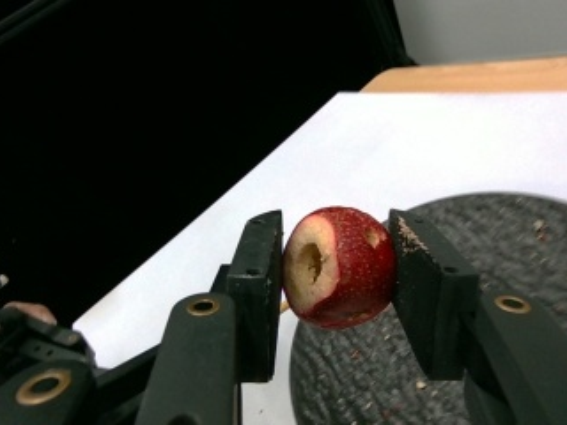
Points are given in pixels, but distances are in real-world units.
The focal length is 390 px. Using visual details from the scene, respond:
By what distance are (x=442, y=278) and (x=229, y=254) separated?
38.3cm

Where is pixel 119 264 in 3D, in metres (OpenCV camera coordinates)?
(-0.416, 0.133, 1.012)

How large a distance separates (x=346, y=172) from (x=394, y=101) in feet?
0.428

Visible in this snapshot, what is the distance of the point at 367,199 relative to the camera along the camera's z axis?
14.67 inches

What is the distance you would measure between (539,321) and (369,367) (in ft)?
0.631

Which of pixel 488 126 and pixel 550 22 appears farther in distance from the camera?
pixel 550 22

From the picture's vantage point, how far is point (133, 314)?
45.9cm

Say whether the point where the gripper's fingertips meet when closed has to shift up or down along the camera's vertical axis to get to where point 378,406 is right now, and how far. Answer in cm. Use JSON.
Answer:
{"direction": "down", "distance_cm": 10.2}

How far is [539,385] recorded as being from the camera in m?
0.045

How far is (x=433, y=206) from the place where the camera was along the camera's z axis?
11.13 inches

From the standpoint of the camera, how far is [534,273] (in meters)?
0.212

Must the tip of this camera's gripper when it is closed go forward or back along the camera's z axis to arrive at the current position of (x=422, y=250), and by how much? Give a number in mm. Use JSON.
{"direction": "back", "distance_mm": 34}

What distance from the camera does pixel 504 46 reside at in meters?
1.168

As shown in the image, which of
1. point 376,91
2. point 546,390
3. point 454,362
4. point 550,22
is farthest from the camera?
point 550,22

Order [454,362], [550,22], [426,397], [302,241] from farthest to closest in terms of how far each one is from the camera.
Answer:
[550,22] → [426,397] → [302,241] → [454,362]

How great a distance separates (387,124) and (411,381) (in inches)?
12.48

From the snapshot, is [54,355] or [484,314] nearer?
[484,314]

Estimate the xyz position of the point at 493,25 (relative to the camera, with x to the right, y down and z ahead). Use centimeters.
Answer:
(65.6, -58.4, 115.1)

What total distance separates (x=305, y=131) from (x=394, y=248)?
487 millimetres

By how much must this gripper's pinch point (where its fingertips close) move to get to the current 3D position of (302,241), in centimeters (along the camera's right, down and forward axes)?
(-1.2, 0.1, -1.9)

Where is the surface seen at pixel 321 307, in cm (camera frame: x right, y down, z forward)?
(0.9, 2.2, 8.8)

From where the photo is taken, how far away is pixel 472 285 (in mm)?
66

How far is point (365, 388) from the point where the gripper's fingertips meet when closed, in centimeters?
15.2

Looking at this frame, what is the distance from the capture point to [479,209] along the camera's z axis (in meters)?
0.259

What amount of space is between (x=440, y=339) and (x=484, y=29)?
1.404m

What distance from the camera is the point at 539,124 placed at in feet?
1.029

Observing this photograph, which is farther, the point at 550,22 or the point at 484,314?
the point at 550,22
